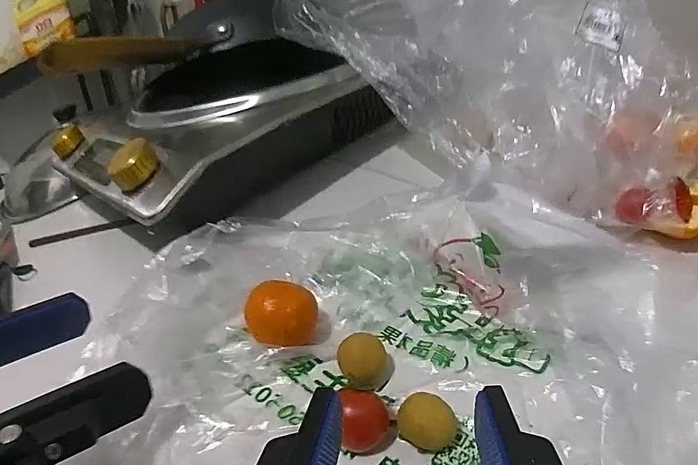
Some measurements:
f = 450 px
> Hooking the wok and towing it leftward across the picture would take it which way, away from the centre or toward the centre? Return JSON.
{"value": "away from the centre"}
> Suppose something hits the wok on the side next to the red tomato at 365,420. Does the wok move left or right in the image? Return JSON.
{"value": "left"}
> To touch the wok, would the camera have to travel farther than the mandarin at 281,312 is from it? Return JSON.
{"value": "yes"}
> Picture a shutter sliding down over the image from the top. Which gets covered first: the wok or the red tomato at 365,420? Return JSON.
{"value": "the wok"}
> Suppose you stand behind the camera facing the same way. Which shoulder, right or left, is the flat printed plastic bag at 488,343 farther from? Return JSON.
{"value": "left"}
